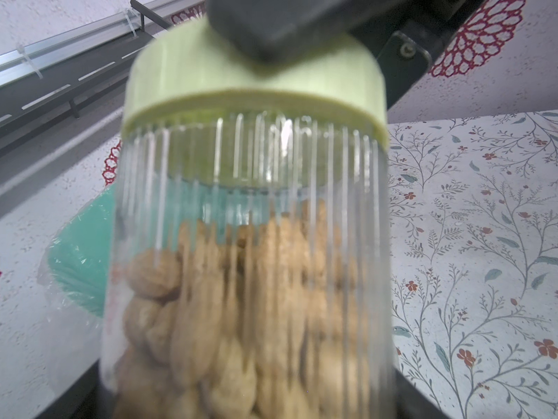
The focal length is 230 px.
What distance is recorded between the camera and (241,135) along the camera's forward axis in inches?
2.06

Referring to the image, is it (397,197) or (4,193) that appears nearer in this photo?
(4,193)

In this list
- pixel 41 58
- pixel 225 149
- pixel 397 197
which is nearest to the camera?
pixel 225 149

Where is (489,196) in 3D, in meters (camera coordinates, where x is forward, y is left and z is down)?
(0.449, -0.348, -0.021)

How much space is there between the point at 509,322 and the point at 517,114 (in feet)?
1.52

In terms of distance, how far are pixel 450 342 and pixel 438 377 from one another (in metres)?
0.04

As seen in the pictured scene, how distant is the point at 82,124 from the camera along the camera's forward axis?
378 mm

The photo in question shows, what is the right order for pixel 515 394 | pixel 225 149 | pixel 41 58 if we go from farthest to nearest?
pixel 41 58 > pixel 515 394 > pixel 225 149

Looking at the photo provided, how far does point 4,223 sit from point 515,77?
3.192 ft

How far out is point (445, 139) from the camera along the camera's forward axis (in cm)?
57.4

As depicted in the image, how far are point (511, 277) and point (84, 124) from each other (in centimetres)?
69.4

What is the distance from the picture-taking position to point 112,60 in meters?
0.38

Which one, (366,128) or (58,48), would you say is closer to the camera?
(366,128)

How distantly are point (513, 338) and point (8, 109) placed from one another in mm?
672

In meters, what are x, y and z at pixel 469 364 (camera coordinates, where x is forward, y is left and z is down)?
(0.298, -0.210, 0.163)

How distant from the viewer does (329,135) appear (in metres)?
0.06

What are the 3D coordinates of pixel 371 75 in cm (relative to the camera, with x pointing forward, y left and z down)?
(6.6, -2.4, -3.3)

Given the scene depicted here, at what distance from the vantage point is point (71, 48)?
0.34 m

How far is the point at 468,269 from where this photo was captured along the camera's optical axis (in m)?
0.37

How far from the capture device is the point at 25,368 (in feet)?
1.07

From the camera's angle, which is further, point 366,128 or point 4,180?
point 4,180

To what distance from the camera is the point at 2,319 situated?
0.975ft

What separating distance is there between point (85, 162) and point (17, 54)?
0.17 metres
